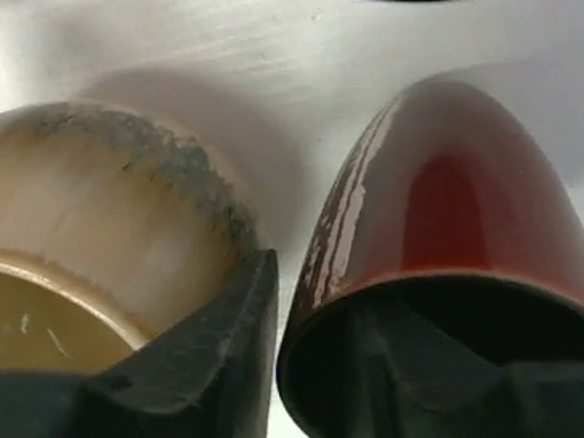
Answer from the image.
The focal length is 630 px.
What is the direct line distance between point (172, 7) and point (209, 113)? Measure in cm. Return JSON. -> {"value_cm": 3.3}
Distance from camera: which is greater, point (183, 328) or point (209, 113)? Return JSON. -> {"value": "point (209, 113)"}
Identify whichever of point (334, 419) and point (172, 7) lies farther from the camera. Return JSON. -> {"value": "point (172, 7)"}
Point (520, 236) and point (239, 106): which one is nearer to the camera? Return JSON. -> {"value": "point (520, 236)"}
Depth reading at point (304, 132)? Measure in cm. Return JSON. -> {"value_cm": 19.3}
